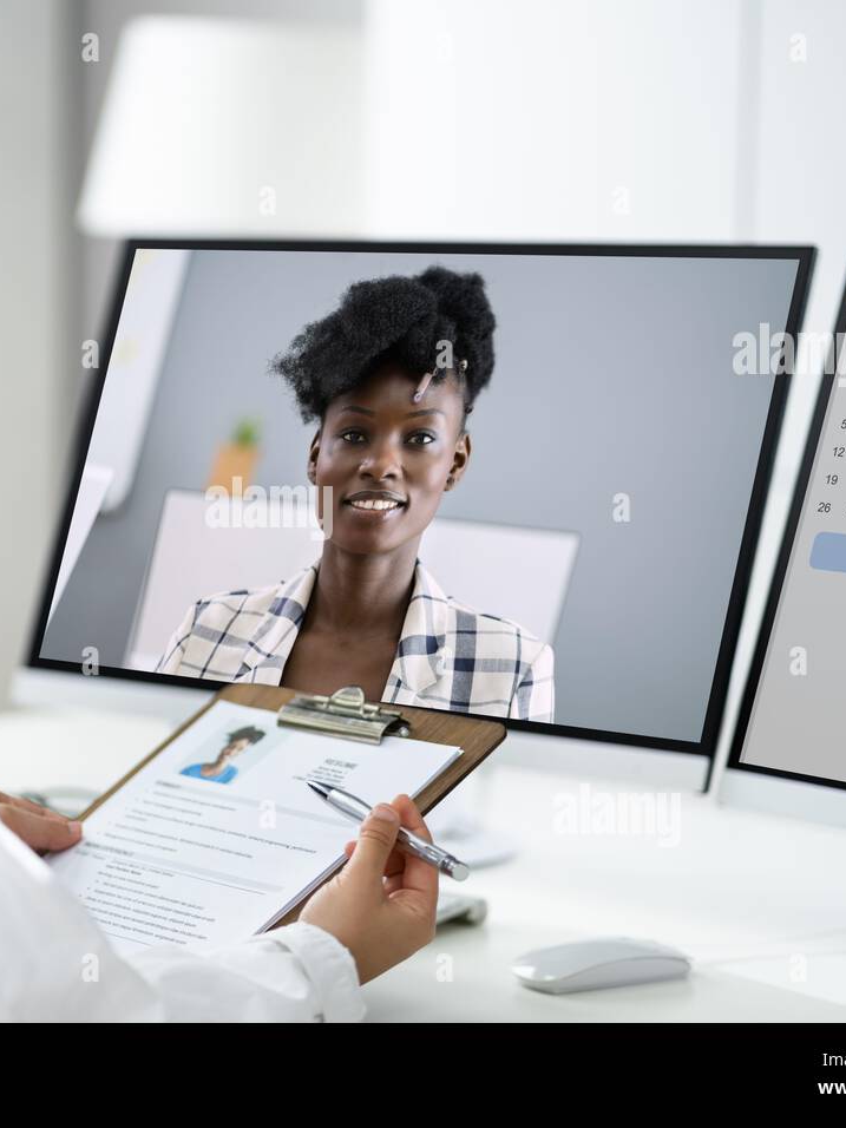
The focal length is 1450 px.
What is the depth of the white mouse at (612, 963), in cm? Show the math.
Edge pixels: (514, 975), (685, 955)
Actual size ≈ 12.2 cm
Size in the image = √((685 - 514)² + (975 - 955)²) = 172 px
Distance = focal length · actual size / size in the image = 1450 · 12.2 / 172 = 102.8 cm
